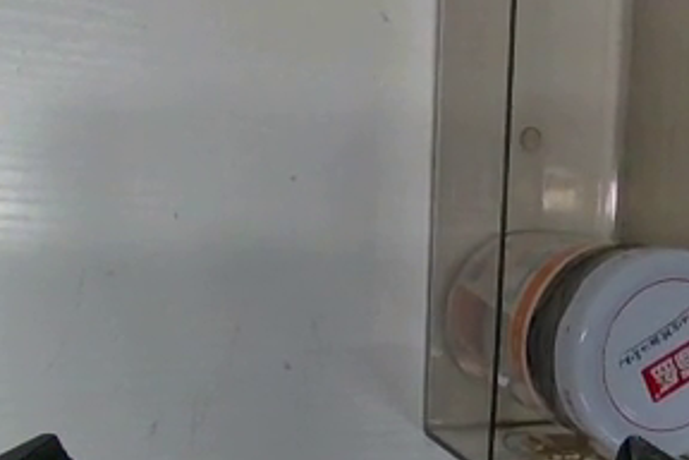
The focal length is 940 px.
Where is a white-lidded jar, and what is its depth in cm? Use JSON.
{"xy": [625, 341], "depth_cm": 26.2}
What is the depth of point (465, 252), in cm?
34.8
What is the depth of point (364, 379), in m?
0.343
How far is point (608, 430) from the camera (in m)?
0.265
